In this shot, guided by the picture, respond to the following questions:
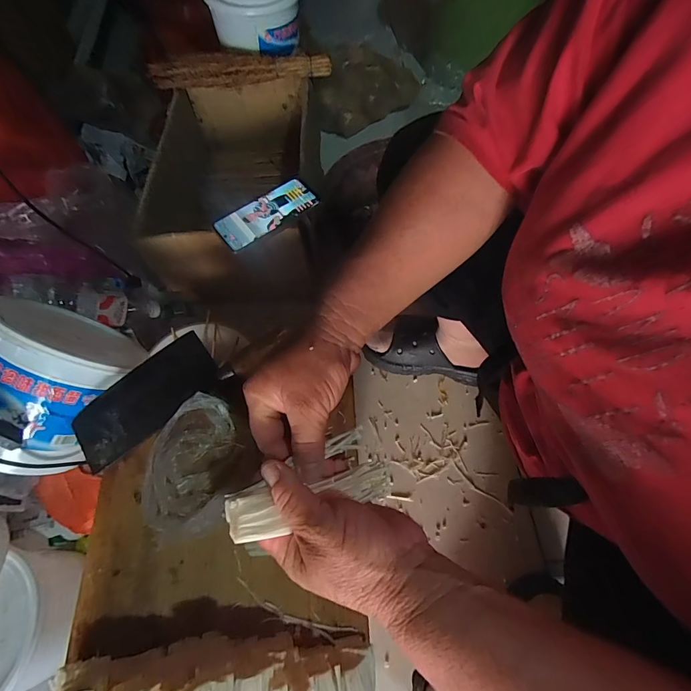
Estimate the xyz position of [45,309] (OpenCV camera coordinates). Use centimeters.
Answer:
(-41.8, -5.1, 52.7)

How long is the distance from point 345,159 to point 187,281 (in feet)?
1.35

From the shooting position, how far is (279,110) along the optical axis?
0.83 metres

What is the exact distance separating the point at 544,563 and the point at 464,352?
35.3cm

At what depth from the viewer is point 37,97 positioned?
2.241 feet

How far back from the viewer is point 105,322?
2.051ft

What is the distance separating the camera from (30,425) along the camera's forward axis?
0.43 m

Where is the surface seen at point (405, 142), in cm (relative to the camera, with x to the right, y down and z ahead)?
(6.2, -20.8, 38.9)

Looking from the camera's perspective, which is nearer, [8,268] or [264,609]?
[264,609]

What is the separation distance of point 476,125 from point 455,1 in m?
0.85

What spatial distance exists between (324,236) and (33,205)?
1.732 feet

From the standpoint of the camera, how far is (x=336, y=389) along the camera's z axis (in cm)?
26.9

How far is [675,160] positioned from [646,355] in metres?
0.09

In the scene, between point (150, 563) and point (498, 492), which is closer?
point (150, 563)

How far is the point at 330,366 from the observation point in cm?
26.4

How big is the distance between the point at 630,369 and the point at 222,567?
1.244 ft

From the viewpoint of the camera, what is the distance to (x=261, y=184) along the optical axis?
2.889ft

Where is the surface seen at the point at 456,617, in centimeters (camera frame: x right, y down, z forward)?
(5.8, 14.2, 19.8)

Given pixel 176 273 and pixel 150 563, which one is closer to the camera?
pixel 150 563

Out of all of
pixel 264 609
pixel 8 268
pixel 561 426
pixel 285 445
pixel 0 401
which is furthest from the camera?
pixel 8 268

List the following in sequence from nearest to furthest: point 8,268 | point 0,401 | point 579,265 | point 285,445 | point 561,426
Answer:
point 579,265
point 561,426
point 285,445
point 0,401
point 8,268

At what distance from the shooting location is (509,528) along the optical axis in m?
0.62

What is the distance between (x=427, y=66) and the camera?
0.94m
